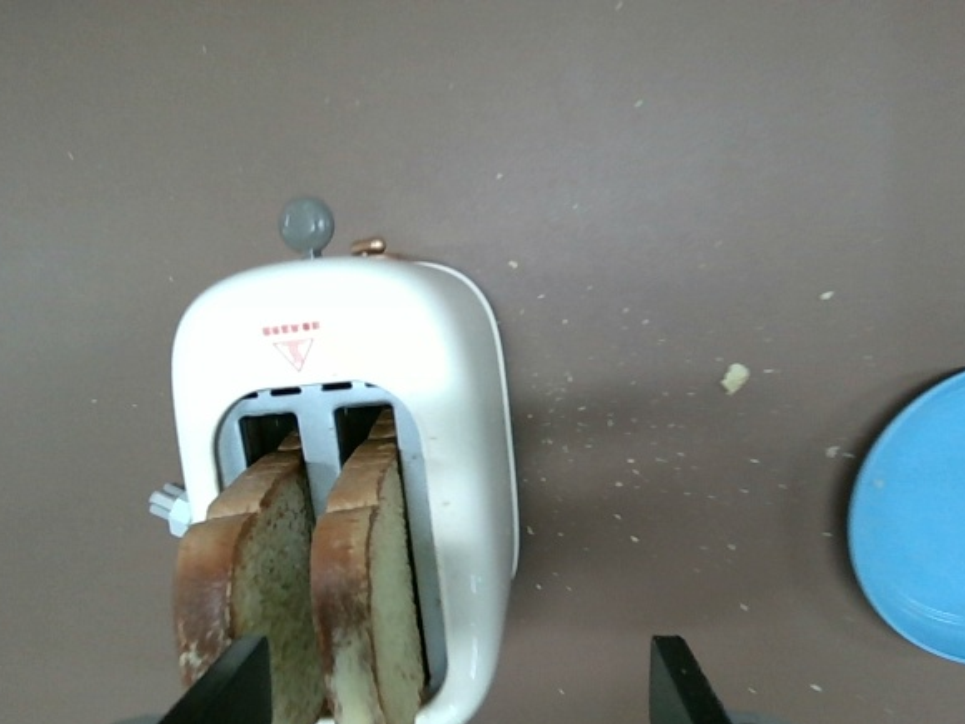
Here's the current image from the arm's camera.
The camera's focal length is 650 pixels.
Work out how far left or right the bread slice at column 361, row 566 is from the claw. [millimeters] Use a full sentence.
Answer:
Lining my fingers up with the bread slice at column 361, row 566 takes a sideways move of 35 millimeters left.
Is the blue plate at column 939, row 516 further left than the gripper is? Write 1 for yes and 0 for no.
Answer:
0
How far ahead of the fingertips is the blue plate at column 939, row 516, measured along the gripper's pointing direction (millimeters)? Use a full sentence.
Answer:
In the gripper's forward direction, the gap from the tips to the blue plate at column 939, row 516 measures 246 millimeters.
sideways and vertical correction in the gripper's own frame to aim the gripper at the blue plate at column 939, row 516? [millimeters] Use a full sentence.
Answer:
In the gripper's own frame, pointing the fingers straight at the blue plate at column 939, row 516 calls for a shift of 291 millimeters right and 30 millimeters down.
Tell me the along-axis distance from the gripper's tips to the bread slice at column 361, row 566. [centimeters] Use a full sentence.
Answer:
Measured along the approach axis, the fingertips are short of the bread slice at column 361, row 566 by 4.5 centimeters.
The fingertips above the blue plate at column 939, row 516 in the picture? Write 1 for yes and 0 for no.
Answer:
0.
